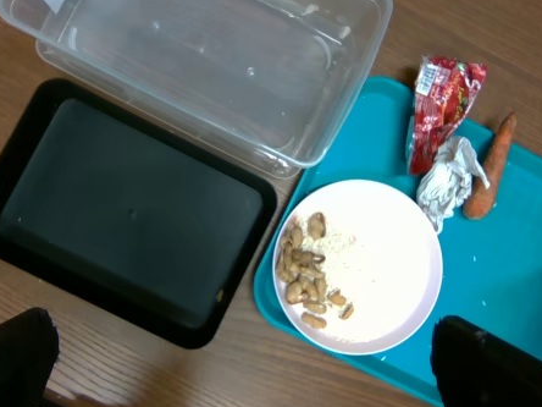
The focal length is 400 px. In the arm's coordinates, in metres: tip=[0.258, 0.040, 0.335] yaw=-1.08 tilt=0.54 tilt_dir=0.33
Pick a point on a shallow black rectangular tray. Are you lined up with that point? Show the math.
Shallow black rectangular tray: at (123, 214)
Going straight down, the gripper lands at: (213, 244)
Gap right in the image ~ -0.098 m
Gap up in the image ~ 0.032 m
Image right, in the arm's axes = (cos(yaw), sin(yaw)) = (cos(-1.08), sin(-1.08)) = (0.471, -0.882)
Image up, in the arm's axes = (-sin(yaw), cos(yaw)) = (0.882, 0.471)
Move = gap right * image right + gap up * image up = -0.098 * (0.471, -0.882) + 0.032 * (0.882, 0.471) = (-0.018, 0.102) m
Goal = tip + move = (0.258, 0.040) + (-0.018, 0.102) = (0.240, 0.142) m
Distance to move = sqrt((-0.018)**2 + 0.102**2) = 0.104 m
Lined up (within 0.02 m)? 0.104 >= 0.02, so no
